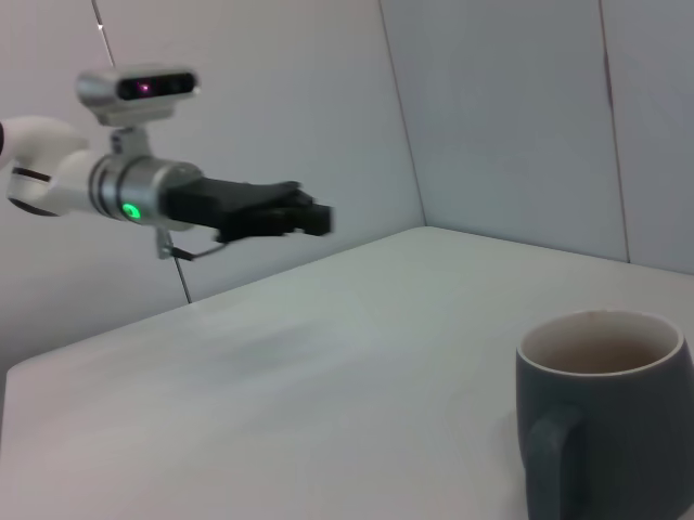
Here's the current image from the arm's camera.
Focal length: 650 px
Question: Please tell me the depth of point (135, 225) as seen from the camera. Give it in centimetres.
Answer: The camera is 84.8 cm from point (135, 225).

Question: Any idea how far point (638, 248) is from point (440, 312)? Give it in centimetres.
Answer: Close to 20.2 cm.

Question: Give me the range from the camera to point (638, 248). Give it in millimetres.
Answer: About 648 mm from the camera.

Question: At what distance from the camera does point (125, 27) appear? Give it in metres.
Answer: Depth: 0.808 m.

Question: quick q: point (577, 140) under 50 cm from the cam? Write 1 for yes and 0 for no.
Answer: 0

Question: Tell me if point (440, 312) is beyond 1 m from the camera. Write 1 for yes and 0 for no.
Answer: 0

